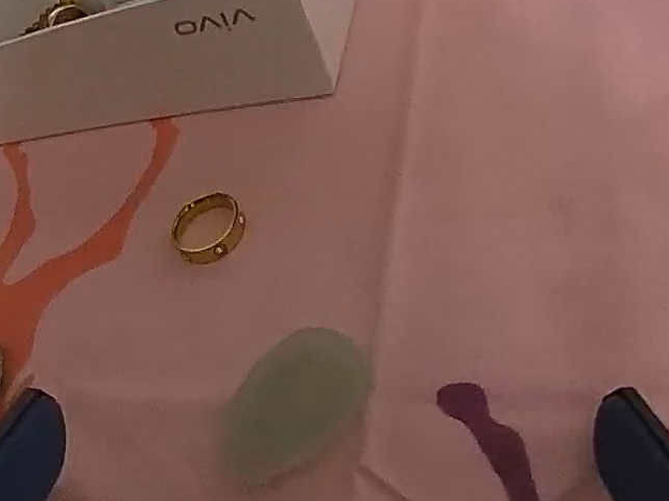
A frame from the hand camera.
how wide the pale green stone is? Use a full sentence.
The physical width of the pale green stone comes out to 0.04 meters.

